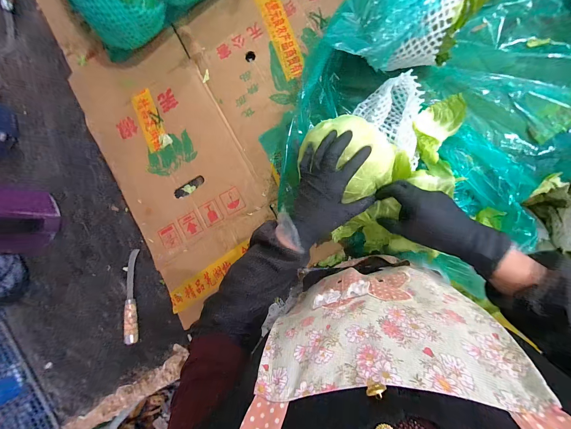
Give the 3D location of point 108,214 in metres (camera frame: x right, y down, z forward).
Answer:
(-0.421, 0.000, 0.584)

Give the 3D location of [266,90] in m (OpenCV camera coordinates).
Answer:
(-0.041, -0.267, 0.531)

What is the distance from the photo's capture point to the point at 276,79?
1.720 feet

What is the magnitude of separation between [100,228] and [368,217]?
1.964ft

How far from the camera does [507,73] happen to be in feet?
1.518

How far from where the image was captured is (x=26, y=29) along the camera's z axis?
63.2 centimetres

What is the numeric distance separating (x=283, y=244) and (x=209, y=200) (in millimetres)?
278

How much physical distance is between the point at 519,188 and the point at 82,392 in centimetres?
101.8

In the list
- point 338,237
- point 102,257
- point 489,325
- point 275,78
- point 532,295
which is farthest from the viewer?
point 102,257

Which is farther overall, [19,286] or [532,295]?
[19,286]

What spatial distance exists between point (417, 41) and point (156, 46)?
21.26 inches

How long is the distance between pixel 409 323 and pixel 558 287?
0.186m

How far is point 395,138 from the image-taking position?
44.9 centimetres

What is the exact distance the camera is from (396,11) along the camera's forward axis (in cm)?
35.6

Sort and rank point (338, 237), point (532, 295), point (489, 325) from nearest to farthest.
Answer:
point (489, 325) → point (532, 295) → point (338, 237)

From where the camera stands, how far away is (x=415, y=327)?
0.690ft

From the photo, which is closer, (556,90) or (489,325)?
(489,325)

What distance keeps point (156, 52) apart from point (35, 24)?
14.33 inches

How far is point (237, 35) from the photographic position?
0.530 m

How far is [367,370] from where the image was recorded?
7.47 inches

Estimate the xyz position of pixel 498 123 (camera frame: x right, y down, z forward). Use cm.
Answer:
(39.2, -16.7, 45.4)

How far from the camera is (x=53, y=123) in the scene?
62.8 centimetres

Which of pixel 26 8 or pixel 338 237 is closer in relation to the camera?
pixel 338 237
